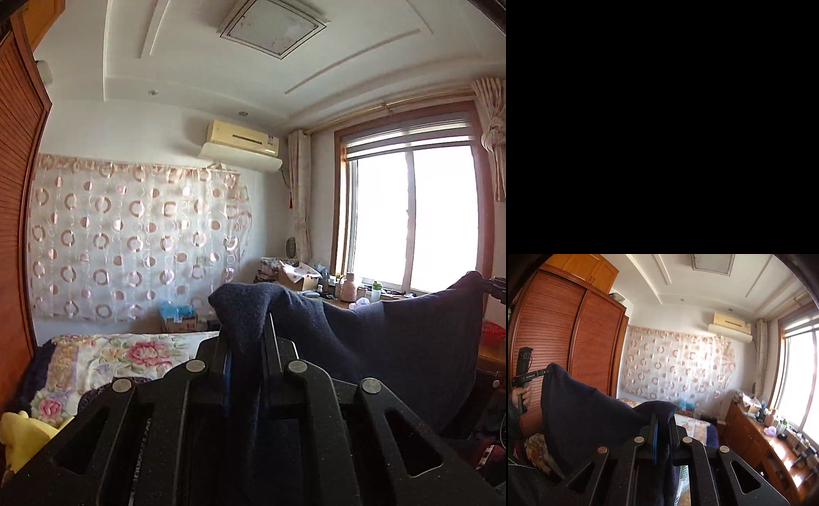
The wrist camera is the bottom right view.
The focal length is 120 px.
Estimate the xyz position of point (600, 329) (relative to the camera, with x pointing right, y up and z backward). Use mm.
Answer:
(-702, 646, -1130)

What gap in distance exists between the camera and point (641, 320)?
2.33m

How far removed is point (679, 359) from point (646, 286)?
151.9 centimetres

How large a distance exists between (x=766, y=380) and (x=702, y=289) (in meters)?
1.80

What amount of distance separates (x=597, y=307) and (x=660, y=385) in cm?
181.0

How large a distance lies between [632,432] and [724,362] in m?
2.31

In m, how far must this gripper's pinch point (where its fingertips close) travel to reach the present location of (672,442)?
0.05

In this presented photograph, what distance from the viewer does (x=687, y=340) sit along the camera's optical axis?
2167 mm

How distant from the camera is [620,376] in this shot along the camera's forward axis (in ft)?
8.61

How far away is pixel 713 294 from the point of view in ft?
4.84

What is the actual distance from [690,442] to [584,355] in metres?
1.32

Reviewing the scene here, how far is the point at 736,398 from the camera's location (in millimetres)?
1913

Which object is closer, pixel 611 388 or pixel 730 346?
pixel 611 388

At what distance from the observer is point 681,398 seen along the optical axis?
2359mm

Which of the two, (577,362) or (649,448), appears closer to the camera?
(649,448)

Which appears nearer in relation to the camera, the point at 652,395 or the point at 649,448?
the point at 649,448

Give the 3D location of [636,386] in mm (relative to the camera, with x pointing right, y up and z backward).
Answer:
(-547, -2, -2556)

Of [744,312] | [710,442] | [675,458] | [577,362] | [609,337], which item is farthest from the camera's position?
[744,312]

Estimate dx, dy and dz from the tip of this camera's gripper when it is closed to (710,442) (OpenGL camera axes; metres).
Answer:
(0.510, -0.561, -1.012)

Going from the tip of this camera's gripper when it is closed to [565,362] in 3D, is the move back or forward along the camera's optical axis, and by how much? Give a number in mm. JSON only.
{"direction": "forward", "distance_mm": 695}

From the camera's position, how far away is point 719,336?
199.8 cm

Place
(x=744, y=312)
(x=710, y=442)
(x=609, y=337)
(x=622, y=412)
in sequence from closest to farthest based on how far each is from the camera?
(x=622, y=412), (x=710, y=442), (x=609, y=337), (x=744, y=312)

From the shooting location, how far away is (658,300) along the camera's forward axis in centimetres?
203.8

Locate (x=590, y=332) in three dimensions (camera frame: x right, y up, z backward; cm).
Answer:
(-74.9, 56.1, -100.4)

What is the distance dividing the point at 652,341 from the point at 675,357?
0.56 metres

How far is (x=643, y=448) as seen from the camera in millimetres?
74

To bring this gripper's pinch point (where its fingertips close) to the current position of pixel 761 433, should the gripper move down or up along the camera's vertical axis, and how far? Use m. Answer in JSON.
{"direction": "down", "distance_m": 0.468}
